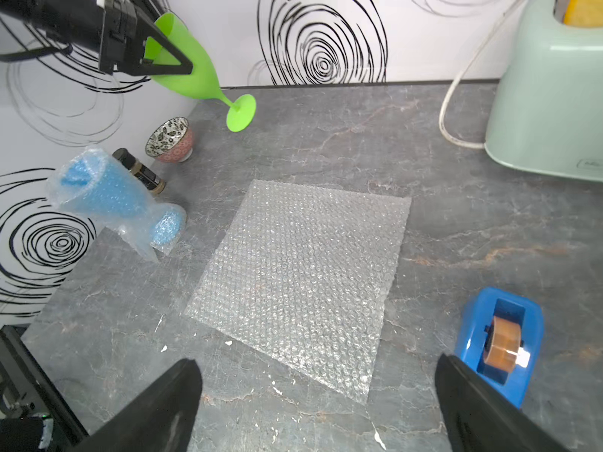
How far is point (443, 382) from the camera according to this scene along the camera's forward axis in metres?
0.093

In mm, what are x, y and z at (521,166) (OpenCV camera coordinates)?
(283, -71, 305)

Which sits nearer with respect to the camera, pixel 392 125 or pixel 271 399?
pixel 271 399

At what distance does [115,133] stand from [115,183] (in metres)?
0.373

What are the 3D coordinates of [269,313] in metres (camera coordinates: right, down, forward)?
(-0.045, 0.117, 0.369)

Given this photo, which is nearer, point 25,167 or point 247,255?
point 247,255

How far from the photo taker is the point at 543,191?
0.301 m

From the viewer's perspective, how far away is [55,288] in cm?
64.4

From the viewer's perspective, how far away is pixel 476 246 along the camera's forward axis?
0.991 feet

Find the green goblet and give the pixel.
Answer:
[188, 84]

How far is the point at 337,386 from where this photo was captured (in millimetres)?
293

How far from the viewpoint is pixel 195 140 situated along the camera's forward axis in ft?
2.200

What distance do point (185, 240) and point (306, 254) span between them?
0.260 m

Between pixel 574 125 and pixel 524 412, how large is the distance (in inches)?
10.53

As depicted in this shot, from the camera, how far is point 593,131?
0.234 metres

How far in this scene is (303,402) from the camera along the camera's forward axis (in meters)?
0.300

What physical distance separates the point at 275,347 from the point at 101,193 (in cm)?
32.3

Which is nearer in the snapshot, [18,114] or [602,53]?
[602,53]
